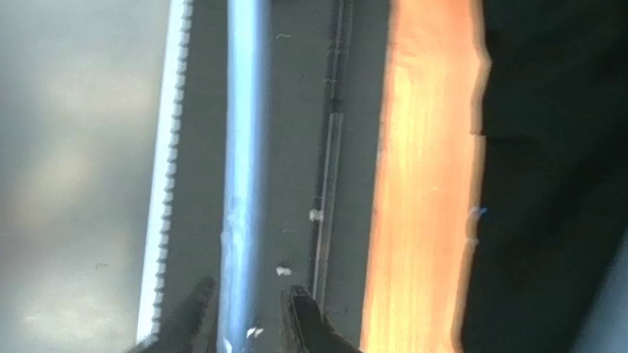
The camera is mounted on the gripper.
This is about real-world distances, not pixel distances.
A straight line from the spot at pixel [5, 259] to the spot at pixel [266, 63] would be 276 millimetres long.
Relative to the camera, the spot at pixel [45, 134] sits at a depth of 513 millimetres.
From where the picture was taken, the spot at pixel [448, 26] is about 424 millimetres away.
